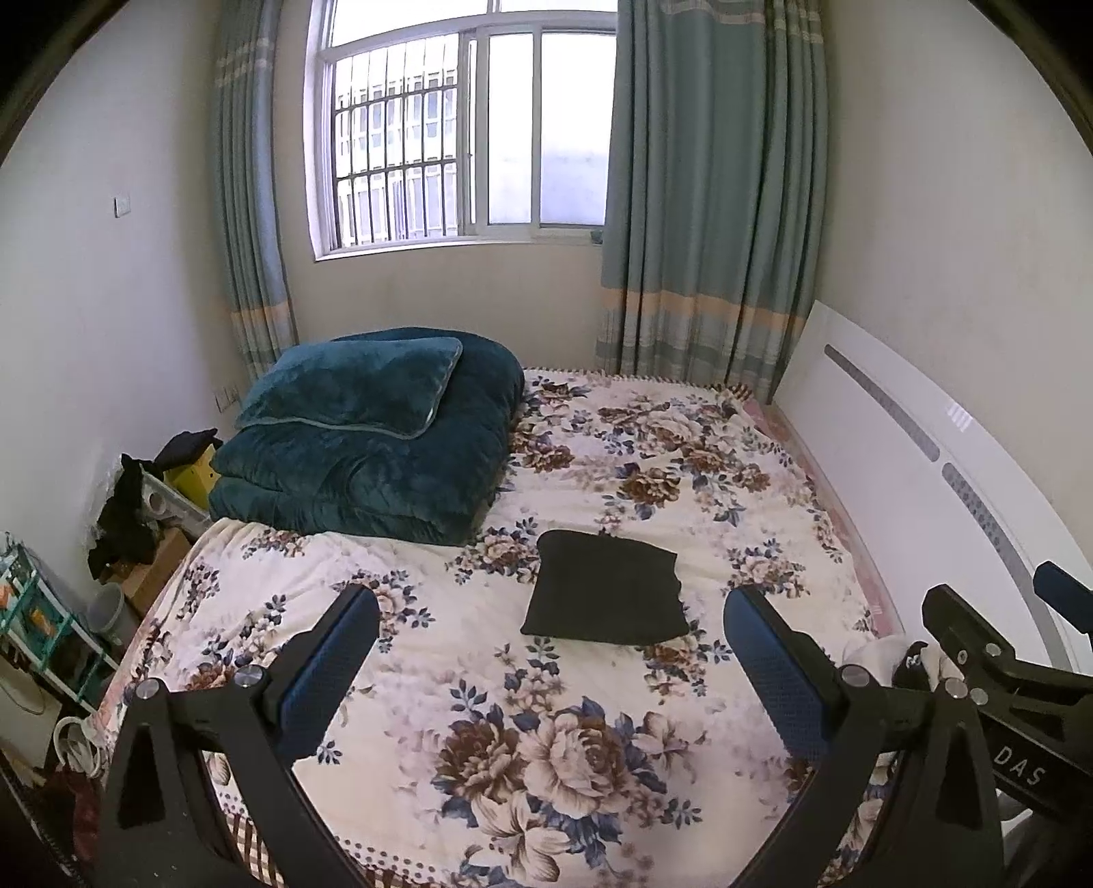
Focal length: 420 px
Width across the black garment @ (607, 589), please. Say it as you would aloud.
Thirty centimetres.
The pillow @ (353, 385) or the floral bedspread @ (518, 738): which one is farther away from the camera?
The pillow.
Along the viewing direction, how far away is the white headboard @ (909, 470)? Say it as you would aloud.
Eighty-one centimetres.
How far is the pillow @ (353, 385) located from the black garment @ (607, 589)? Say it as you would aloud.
Eighty-six centimetres.
